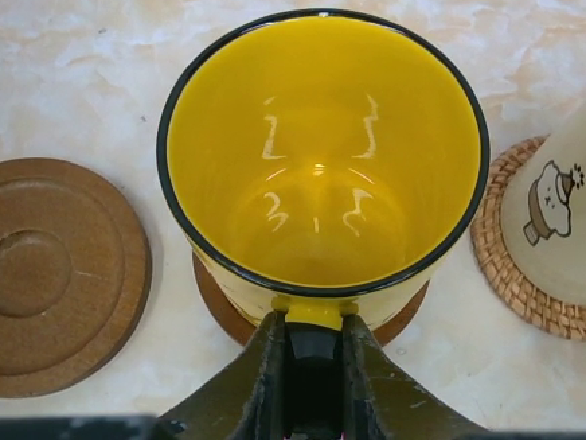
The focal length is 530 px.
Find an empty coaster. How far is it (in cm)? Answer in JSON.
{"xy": [22, 275], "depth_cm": 23.4}
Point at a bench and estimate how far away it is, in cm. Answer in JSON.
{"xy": [78, 45], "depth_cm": 27.4}
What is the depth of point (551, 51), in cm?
28.7
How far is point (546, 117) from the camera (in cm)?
27.6
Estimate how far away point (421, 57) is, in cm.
14.8
